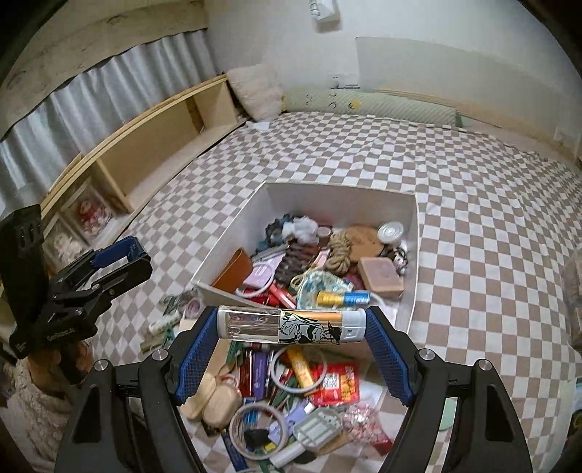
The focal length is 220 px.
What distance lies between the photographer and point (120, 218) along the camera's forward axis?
0.648m

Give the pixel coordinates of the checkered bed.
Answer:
[491, 218]

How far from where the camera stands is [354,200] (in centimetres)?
40.5

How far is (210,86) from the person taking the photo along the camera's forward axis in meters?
0.762

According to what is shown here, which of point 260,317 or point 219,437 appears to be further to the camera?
point 219,437

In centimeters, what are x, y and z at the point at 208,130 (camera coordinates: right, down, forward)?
(-47.9, -67.8, 107.4)

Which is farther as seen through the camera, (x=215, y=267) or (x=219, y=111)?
(x=219, y=111)

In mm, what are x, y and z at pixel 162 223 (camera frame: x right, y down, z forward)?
(-403, -81, 606)

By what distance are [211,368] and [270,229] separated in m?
0.287

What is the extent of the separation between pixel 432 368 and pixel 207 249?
52.5 cm

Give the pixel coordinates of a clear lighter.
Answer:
(291, 329)

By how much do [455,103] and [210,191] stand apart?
3.897 ft

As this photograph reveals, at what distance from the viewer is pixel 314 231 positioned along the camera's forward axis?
0.408 meters

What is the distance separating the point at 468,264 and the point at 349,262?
0.256 meters

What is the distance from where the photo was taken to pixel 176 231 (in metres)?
0.574

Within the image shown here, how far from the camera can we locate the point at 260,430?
0.760 feet

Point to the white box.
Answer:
(412, 251)

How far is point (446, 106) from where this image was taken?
28.37 inches

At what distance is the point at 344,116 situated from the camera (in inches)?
35.24

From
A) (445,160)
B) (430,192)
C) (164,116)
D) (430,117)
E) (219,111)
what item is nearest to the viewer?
(430,192)
